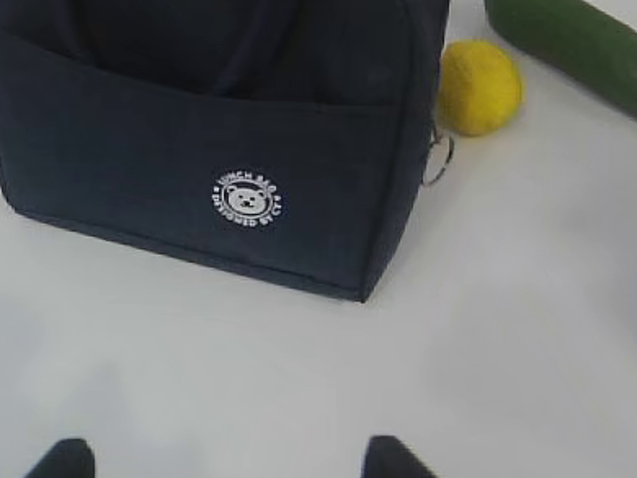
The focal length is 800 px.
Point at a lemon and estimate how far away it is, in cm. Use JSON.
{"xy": [481, 87], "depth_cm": 48.5}
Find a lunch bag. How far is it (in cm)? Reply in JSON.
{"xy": [203, 82], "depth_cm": 35.1}
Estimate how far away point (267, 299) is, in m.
0.434
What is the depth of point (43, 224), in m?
0.471
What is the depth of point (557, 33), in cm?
52.0
